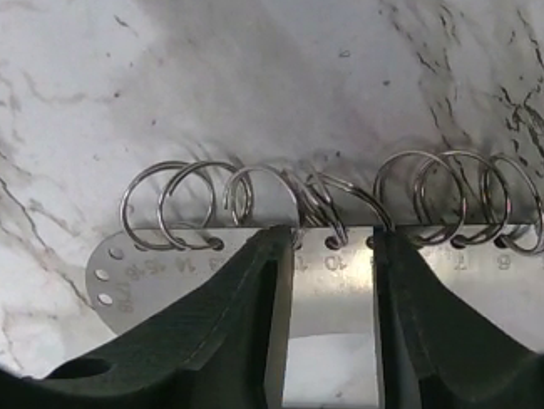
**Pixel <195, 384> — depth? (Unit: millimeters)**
71

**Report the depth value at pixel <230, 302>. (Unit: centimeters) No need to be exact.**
10

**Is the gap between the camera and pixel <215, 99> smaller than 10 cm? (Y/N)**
N

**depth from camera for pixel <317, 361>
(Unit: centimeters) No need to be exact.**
19

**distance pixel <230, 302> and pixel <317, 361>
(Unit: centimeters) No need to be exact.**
9

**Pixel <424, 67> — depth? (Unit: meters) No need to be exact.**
0.14

